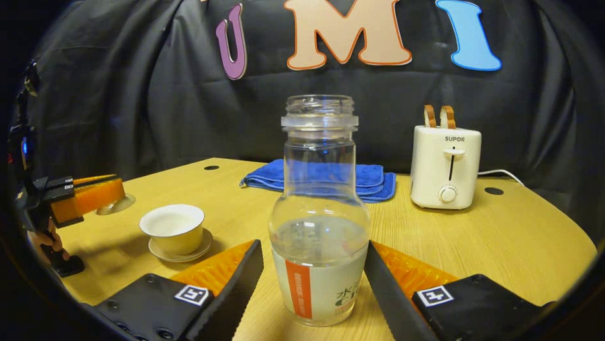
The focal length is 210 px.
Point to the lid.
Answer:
[120, 207]

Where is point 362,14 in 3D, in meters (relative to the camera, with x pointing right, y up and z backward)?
(0.163, 0.505, -0.418)

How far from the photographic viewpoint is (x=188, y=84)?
0.782m

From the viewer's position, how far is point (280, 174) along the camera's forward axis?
50.8 cm

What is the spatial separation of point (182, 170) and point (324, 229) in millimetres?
719

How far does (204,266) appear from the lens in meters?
0.104

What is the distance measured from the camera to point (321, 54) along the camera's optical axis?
51.9 cm

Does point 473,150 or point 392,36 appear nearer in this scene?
point 473,150

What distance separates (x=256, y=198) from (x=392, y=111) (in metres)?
0.422

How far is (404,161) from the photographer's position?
0.533 metres

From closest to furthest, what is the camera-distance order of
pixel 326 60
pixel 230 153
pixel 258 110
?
1. pixel 326 60
2. pixel 258 110
3. pixel 230 153

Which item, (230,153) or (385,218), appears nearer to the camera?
(385,218)

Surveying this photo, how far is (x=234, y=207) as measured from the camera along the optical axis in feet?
1.243

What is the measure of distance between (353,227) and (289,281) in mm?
57

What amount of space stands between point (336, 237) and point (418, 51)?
1.889ft

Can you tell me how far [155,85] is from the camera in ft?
2.875

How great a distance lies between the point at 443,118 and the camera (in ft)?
1.182

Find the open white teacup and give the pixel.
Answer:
(172, 226)

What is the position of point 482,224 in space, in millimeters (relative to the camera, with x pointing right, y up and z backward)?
(289, -109, -233)

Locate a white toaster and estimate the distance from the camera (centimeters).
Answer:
[445,166], 28.3 centimeters
